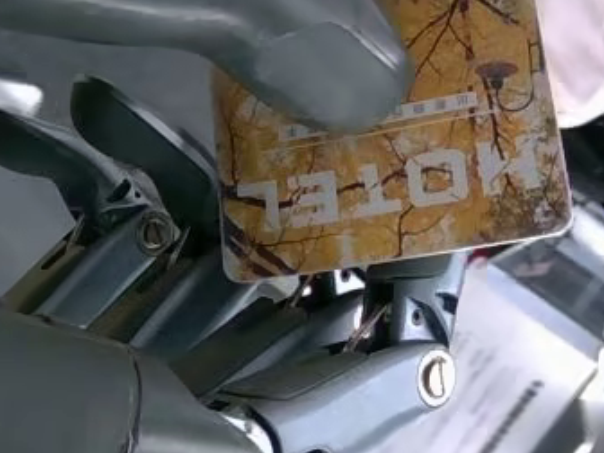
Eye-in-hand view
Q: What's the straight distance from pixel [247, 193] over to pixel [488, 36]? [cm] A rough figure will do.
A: 5
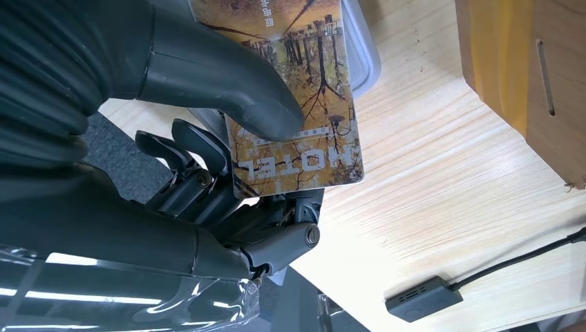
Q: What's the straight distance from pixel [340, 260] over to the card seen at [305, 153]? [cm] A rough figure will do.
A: 19
